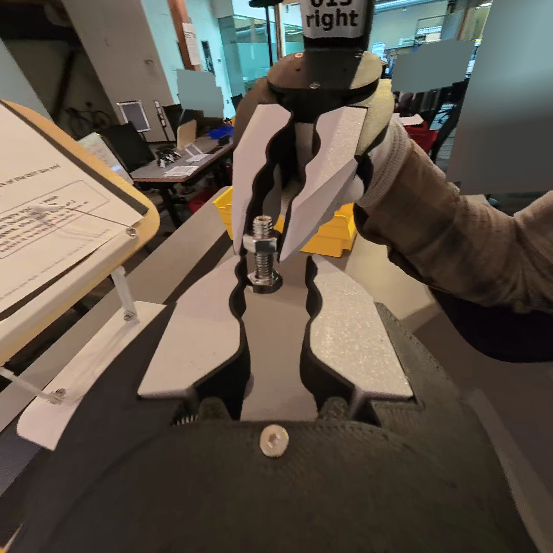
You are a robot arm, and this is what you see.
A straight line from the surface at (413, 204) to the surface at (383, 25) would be 736 cm long.
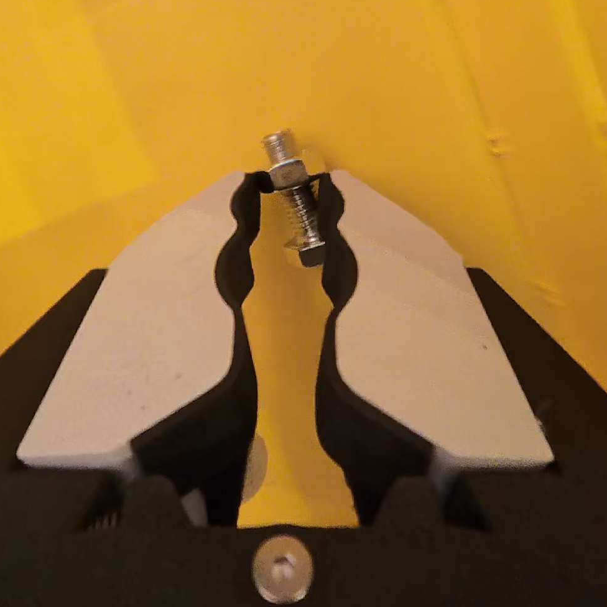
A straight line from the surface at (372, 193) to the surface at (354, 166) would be 3 cm long.
